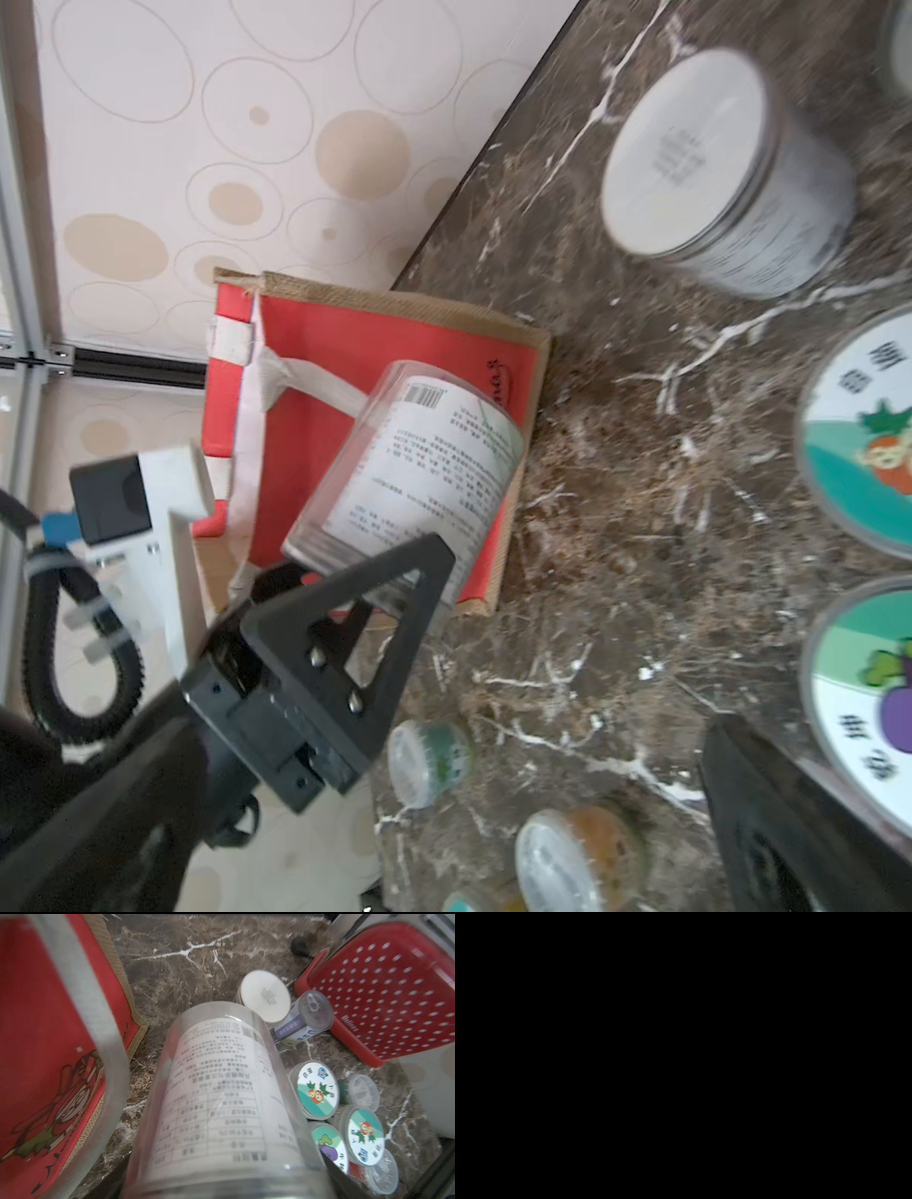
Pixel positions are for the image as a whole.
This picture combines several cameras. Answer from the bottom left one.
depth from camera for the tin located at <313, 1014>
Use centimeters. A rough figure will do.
The tin located at <313, 1014> lies at roughly 29 centimeters from the camera.

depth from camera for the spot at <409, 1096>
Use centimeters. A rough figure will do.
The spot at <409, 1096> lies at roughly 43 centimeters from the camera.

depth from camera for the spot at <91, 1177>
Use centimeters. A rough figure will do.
The spot at <91, 1177> lies at roughly 21 centimeters from the camera.

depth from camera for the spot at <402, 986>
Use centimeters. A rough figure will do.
The spot at <402, 986> lies at roughly 26 centimeters from the camera.

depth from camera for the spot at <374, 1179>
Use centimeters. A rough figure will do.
The spot at <374, 1179> lies at roughly 26 centimeters from the camera.

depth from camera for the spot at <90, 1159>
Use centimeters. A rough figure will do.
The spot at <90, 1159> lies at roughly 12 centimeters from the camera.

